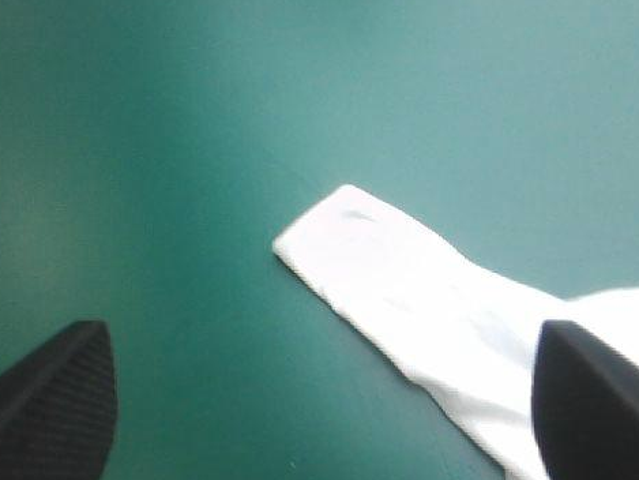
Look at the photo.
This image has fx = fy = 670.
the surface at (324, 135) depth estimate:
41.0cm
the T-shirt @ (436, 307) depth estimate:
36.8cm
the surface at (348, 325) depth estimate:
37.2cm
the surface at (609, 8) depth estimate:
41.5cm
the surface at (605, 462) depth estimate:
9.6cm
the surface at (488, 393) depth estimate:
34.1cm
